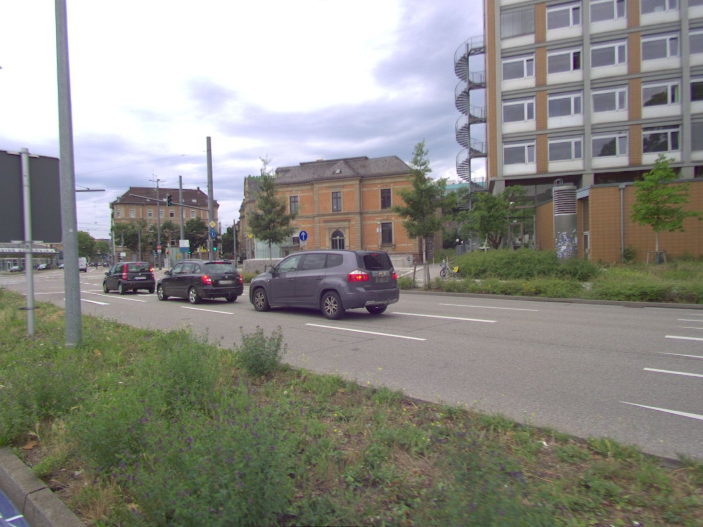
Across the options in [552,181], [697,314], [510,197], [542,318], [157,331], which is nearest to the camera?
[157,331]

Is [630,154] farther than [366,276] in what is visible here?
Yes

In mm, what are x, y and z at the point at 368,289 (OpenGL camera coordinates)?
(363, -567, -9816)

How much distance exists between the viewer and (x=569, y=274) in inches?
793

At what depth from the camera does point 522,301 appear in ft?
50.5

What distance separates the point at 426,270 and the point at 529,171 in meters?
24.9

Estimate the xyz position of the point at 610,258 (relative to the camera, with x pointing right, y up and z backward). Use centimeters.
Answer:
(1501, 27, -2644)

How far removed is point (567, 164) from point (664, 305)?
28.3m

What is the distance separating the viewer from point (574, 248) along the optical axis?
2070 cm

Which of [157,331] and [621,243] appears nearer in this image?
[157,331]

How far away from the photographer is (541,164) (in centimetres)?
3839

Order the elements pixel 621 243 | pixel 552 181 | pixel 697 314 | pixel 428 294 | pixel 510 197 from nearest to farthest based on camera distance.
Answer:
pixel 697 314
pixel 428 294
pixel 621 243
pixel 510 197
pixel 552 181

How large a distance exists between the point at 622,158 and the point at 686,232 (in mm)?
19328

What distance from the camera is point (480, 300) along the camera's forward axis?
16.3 meters

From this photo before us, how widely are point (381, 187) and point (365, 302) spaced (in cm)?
4573

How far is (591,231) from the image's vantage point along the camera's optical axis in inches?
1060

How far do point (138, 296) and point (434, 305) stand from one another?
563 inches

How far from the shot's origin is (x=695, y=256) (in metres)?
25.0

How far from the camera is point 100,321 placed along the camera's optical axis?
8.83 metres

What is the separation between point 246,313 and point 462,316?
5.81 meters

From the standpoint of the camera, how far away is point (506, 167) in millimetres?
39357

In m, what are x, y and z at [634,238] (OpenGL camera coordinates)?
(16.07, 1.39, -26.00)

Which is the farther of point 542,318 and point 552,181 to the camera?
point 552,181
